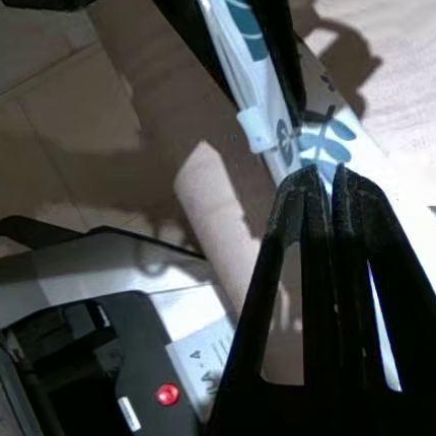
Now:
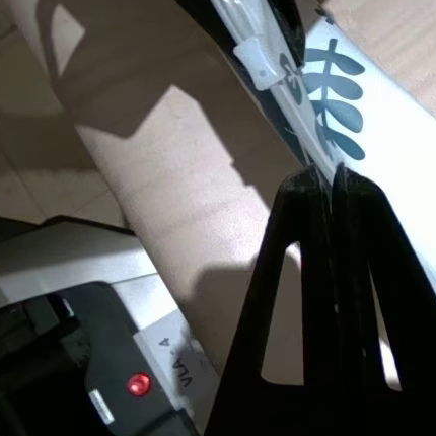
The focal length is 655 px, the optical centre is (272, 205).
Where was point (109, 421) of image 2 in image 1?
[135, 428]
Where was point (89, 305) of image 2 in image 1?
[126, 313]
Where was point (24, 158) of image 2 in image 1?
[74, 174]
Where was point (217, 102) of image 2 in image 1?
hidden
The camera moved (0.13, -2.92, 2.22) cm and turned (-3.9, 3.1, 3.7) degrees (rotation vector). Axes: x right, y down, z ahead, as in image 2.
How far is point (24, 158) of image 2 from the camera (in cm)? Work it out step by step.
Same point in image 1: (74, 174)
Lens distortion: small
Without the rotation = (74, 174) rotated by (3.9, -3.1, -3.7) degrees = (30, 142)
Disparity in y = 142 - 158 = -16 px
Pixels from centre = 142 - 205 = -63 px
Depth = (focal length * move down - pixels from centre * move ahead) / disparity = (655 * (-2.92) - (-63) * 2.22) / (-16) = (-1912.6 - (-139.86)) / (-16) = -1772.74 / (-16) = 110.8 cm
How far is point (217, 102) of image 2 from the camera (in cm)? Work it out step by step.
Same point in image 1: hidden, so can't triangulate
Estimated depth ≈ 28.8 cm
